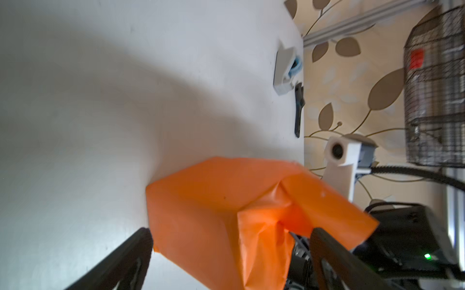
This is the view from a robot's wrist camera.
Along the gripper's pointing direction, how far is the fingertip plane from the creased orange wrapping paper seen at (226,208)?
2.4 centimetres
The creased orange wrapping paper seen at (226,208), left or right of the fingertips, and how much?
0.4 centimetres to the left
